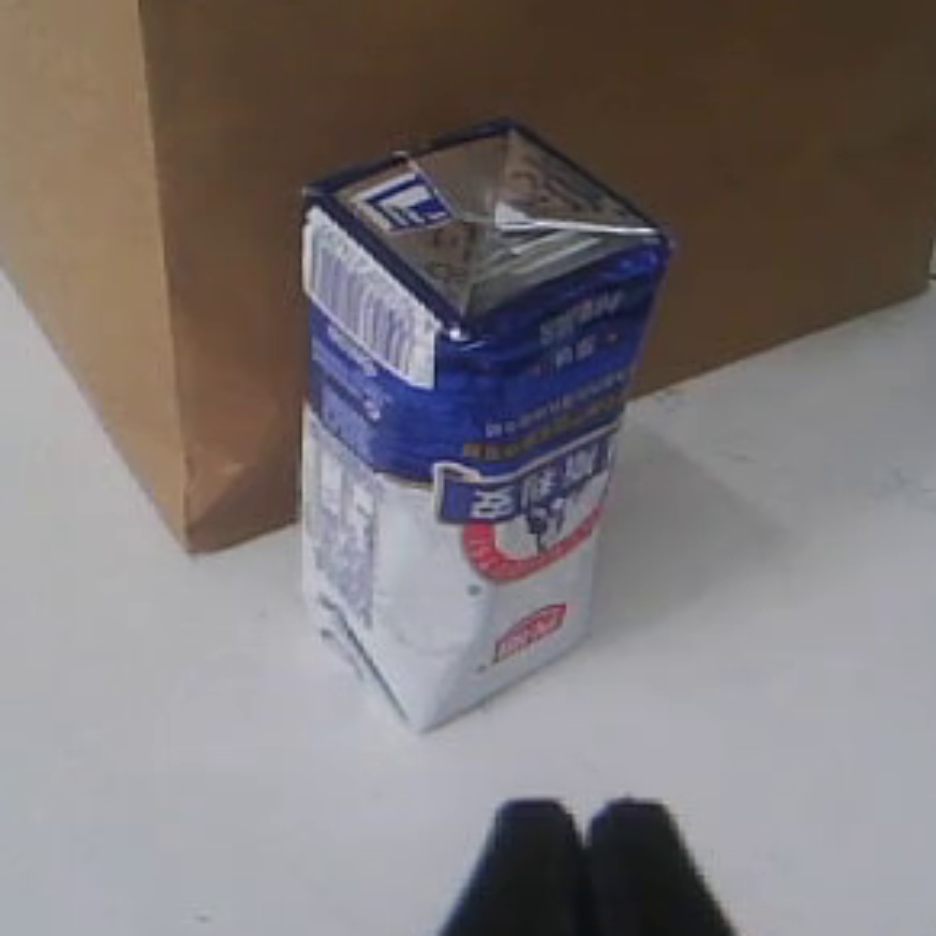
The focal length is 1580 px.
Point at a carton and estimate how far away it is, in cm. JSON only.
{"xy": [468, 419], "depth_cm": 24.5}
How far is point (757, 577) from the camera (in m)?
0.341
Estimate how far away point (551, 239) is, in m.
0.249
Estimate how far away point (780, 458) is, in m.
0.371
